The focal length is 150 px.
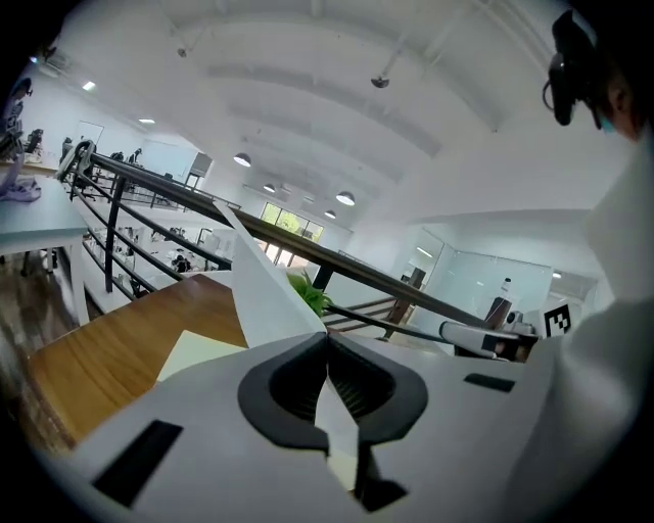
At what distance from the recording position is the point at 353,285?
2234 mm

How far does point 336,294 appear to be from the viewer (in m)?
2.151

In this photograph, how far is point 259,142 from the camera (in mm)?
4060

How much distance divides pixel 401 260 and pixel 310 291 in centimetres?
336.0

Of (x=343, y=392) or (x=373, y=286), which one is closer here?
(x=343, y=392)

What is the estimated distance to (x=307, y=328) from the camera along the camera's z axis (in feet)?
0.383

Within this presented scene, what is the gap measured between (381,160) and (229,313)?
4.309 m

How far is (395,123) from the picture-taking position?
221.9cm

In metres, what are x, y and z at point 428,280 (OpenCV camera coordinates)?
(2.694, 0.556, 3.591)

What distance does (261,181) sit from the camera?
566.3cm

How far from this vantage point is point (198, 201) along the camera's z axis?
1.716 feet

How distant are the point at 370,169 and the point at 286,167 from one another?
10.351 ft

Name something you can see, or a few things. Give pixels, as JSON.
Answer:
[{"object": "sheet", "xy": [268, 291]}]

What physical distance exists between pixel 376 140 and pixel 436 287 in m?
3.923

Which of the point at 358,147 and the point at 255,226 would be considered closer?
the point at 255,226

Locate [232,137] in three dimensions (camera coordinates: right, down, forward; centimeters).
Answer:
(-288.2, -378.1, 360.3)

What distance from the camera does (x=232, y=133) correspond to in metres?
3.428
